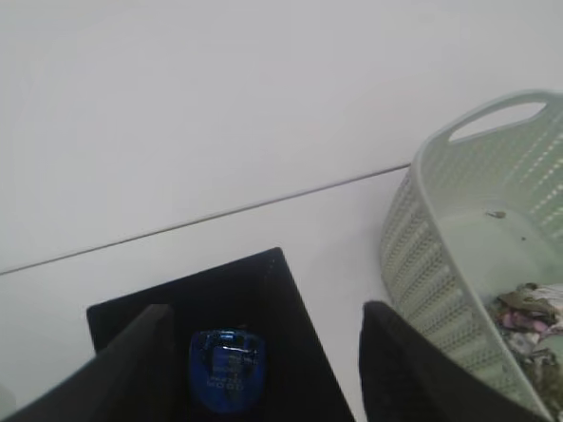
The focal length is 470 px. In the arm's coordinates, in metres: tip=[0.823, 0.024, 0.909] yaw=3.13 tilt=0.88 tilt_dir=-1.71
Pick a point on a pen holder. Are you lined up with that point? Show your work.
Pen holder: at (308, 380)
Spot straight below the gripper: (221, 404)
Error right in the image ~ 0.021 m
Error up in the image ~ -0.003 m
Image right, in the arm's axes = (cos(yaw), sin(yaw)) = (cos(3.13), sin(3.13)) = (-1.000, 0.012)
Image up, in the arm's axes = (-sin(yaw), cos(yaw)) = (-0.012, -1.000)
Move = error right * image right + error up * image up = 0.021 * (-1.000, 0.012) + (-0.003) * (-0.012, -1.000) = (-0.021, 0.003) m
Target = tip + move = (0.823, 0.024) + (-0.021, 0.003) = (0.802, 0.027) m
Length of the move = sqrt((-0.021)**2 + 0.003**2) = 0.021 m
Lined up (within 0.02 m)? 0.021 >= 0.02, so no
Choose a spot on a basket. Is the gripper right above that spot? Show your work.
Basket: at (448, 247)
Spot straight below the gripper: (221, 404)
Error right in the image ~ 0.086 m
Error up in the image ~ 0.055 m
Image right, in the arm's axes = (cos(yaw), sin(yaw)) = (cos(3.13), sin(3.13)) = (-1.000, 0.012)
Image up, in the arm's axes = (-sin(yaw), cos(yaw)) = (-0.012, -1.000)
Move = error right * image right + error up * image up = 0.086 * (-1.000, 0.012) + 0.055 * (-0.012, -1.000) = (-0.087, -0.054) m
Target = tip + move = (0.823, 0.024) + (-0.087, -0.054) = (0.736, -0.030) m
Length of the move = sqrt((-0.087)**2 + (-0.054)**2) = 0.102 m
Lined up (within 0.02 m)? 0.102 >= 0.02, so no
